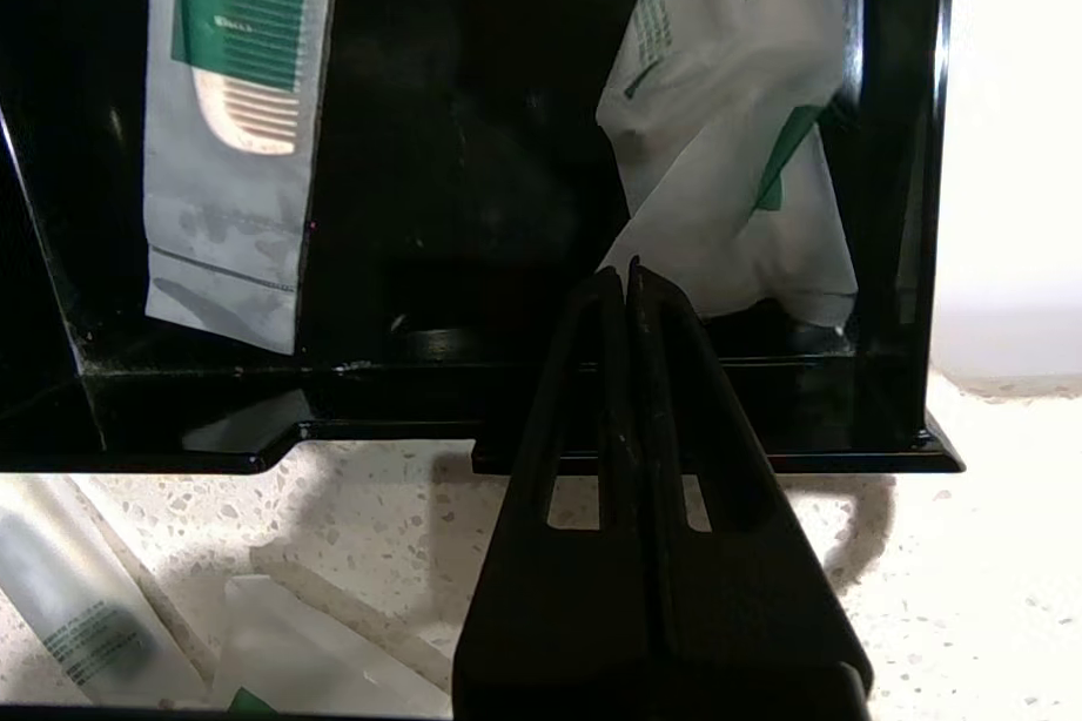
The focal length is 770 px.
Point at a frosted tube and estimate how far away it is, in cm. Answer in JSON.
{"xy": [73, 593], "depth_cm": 21.7}
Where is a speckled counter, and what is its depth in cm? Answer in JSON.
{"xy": [1042, 558], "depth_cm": 18.0}
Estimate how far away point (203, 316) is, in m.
0.188
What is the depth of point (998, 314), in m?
0.170
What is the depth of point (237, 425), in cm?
16.6
